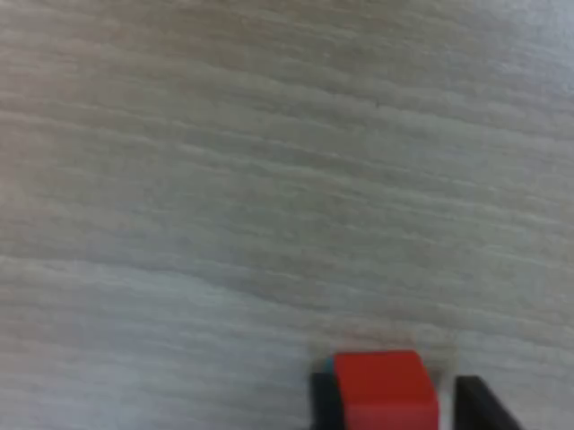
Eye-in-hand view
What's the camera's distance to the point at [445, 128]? 14.6 centimeters
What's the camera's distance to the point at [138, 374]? 16.8 centimeters
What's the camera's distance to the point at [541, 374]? 16.8 centimeters
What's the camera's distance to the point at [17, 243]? 15.5 centimeters
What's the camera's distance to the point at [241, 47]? 14.0 centimeters
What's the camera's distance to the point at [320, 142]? 14.7 centimeters
